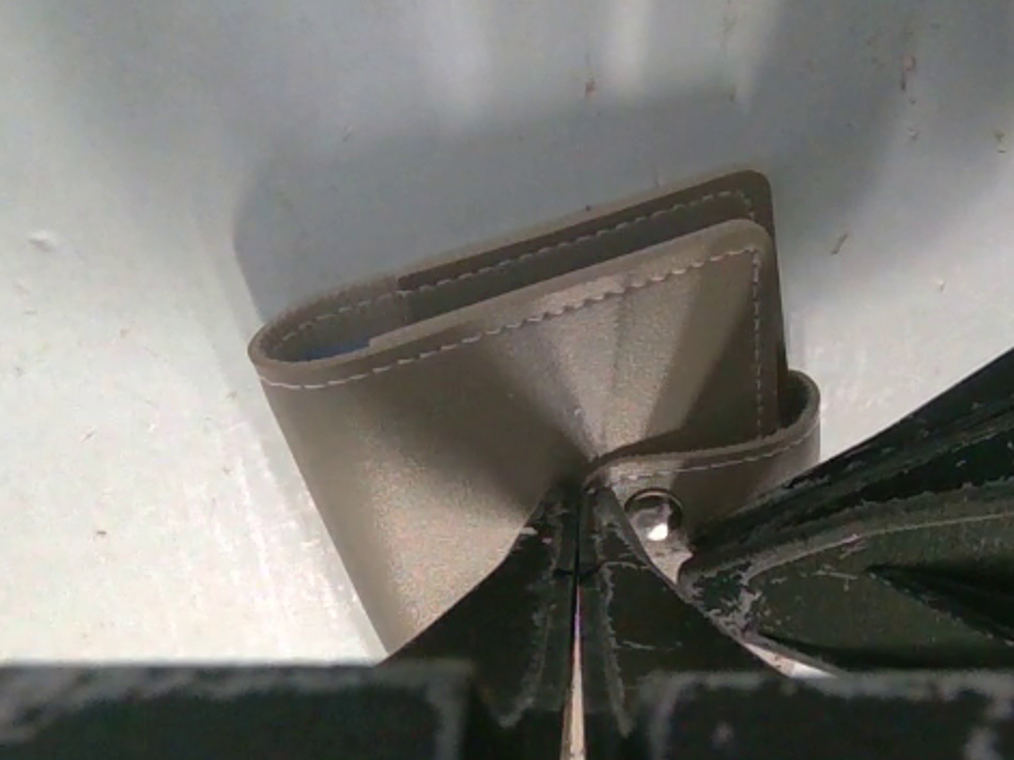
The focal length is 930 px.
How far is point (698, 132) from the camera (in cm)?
13.6
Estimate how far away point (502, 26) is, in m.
0.120
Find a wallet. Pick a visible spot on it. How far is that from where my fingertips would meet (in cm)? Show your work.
Where the fingertips would meet: at (579, 514), depth: about 14.9 cm
Wallet: at (567, 356), depth: about 13.2 cm
Forward = object depth - fingertip depth = 13.2 - 14.9 = -1.7 cm
Right of the fingertips: about -0.2 cm
Down from the fingertips: about -2.5 cm
Total distance = sqrt(forward^2 + right^2 + down^2) = sqrt((-1.7)^2 + (-0.2)^2 + (-2.5)^2) = 3.0 cm
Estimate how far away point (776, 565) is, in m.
0.136
